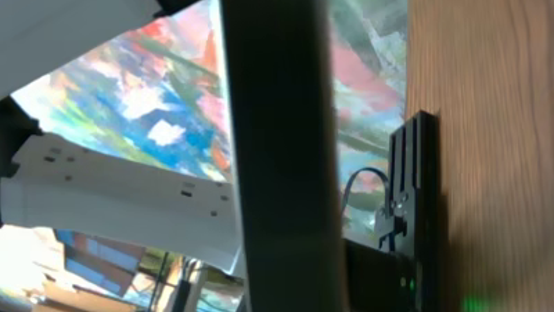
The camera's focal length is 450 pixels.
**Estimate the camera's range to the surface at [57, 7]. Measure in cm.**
Around 24.4 cm.

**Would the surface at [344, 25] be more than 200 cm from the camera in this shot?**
No.

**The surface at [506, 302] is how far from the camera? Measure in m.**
Around 0.330 m.

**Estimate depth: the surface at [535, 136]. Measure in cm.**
Around 36.2 cm.

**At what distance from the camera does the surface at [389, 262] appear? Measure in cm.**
Around 40.6 cm.

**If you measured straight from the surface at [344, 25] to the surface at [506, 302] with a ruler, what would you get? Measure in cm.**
Around 68.1 cm.

